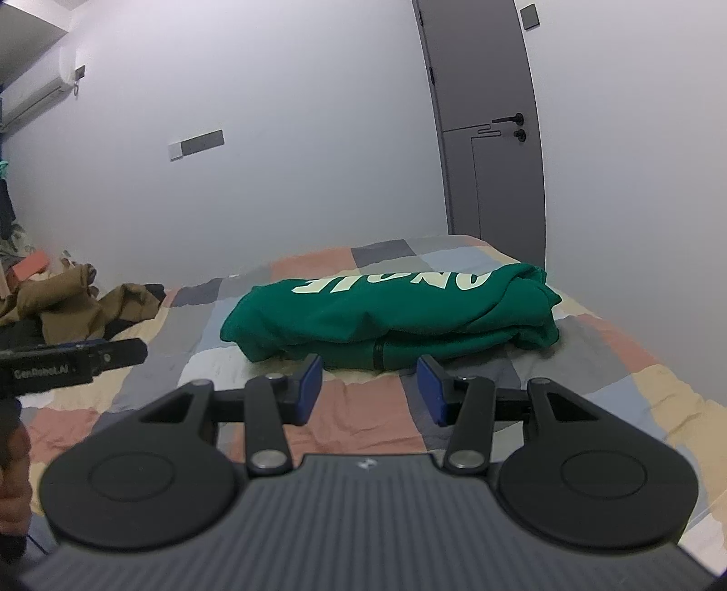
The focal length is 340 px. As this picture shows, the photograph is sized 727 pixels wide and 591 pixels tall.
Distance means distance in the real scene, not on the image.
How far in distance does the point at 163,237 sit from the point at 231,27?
1.281 meters

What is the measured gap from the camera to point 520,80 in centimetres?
101.6

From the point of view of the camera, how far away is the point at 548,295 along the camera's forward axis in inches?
14.66

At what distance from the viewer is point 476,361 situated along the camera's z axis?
40.0 cm

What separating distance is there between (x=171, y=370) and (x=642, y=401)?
0.671 meters

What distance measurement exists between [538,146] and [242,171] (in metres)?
1.457

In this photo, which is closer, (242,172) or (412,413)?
(412,413)

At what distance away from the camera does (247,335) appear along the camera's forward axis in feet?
1.362

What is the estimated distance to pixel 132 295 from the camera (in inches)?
30.49

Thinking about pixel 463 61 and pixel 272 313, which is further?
pixel 463 61

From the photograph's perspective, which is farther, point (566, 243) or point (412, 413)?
point (566, 243)

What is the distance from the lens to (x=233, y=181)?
1.691 meters

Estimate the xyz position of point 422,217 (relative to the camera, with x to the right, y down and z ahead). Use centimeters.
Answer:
(30.5, -40.2, 196.1)

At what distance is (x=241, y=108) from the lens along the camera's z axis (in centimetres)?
155.7

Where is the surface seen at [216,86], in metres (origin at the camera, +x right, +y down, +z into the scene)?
(-0.841, -1.085, 1.477)

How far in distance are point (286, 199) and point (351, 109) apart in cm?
61.3

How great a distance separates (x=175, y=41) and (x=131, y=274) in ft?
4.718

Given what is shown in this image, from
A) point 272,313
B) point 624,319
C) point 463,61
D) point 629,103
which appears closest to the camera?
point 272,313

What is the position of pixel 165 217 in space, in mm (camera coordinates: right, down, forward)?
(-1189, -388, 1674)

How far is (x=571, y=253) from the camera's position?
1022 mm

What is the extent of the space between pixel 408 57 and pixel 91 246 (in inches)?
88.81

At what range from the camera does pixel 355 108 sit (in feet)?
5.485

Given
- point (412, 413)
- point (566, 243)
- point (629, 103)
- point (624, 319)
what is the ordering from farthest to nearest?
point (566, 243), point (624, 319), point (629, 103), point (412, 413)
